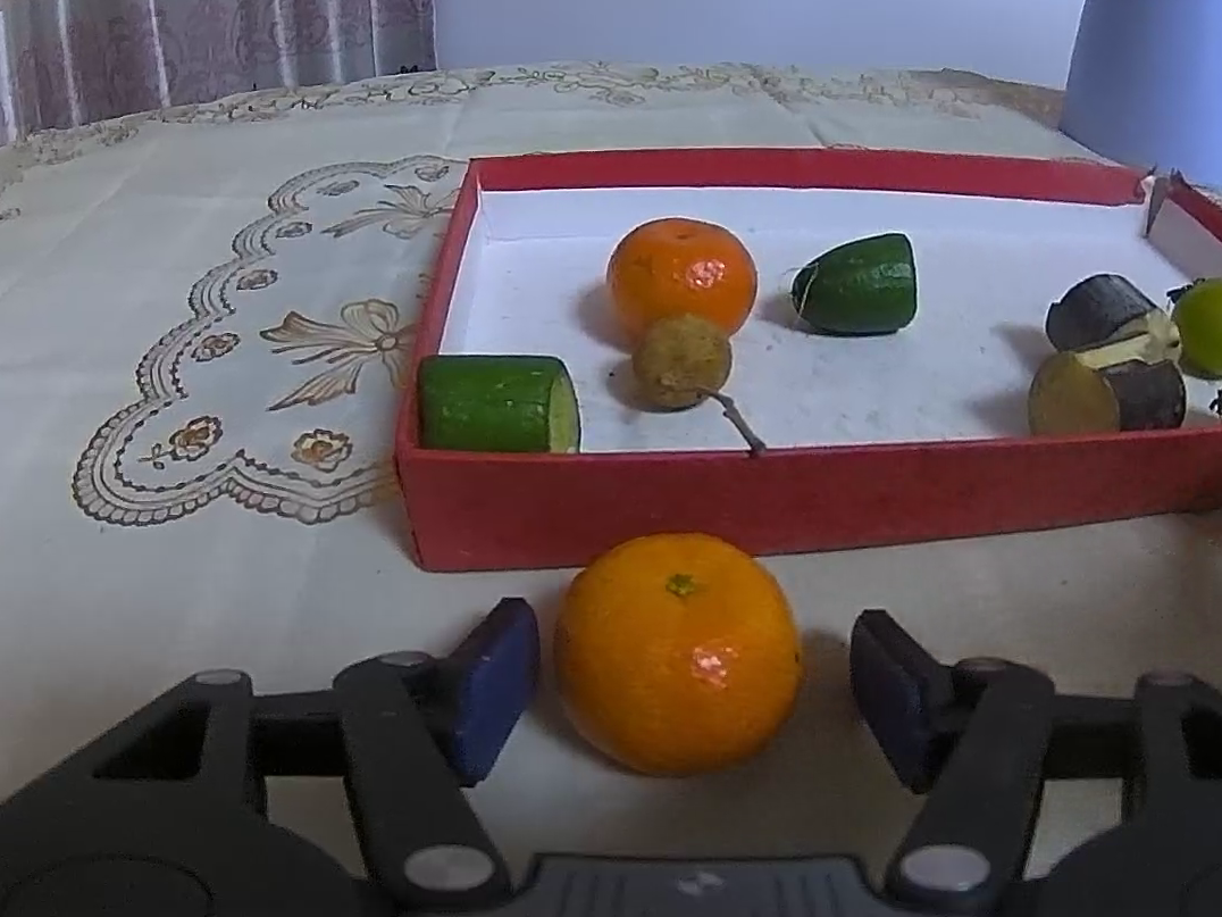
Q1. open gripper how much for the small brown fruit? I need it in inches. Roughly is fine. Answer in a sentence.
A1. It measures about 1 in.

Q2. Estimate, in the real 3D scene, the distance from the cloth-covered table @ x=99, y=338 to the small brown fruit @ x=684, y=363. I need it in inches. Roughly is fine. Answer in a sentence.
A2. I get 9 in.

Q3. how far away is the cloth-covered table from the camera in this shot
I need it in inches. Roughly is fine. Answer in a sentence.
A3. It's about 10 in away.

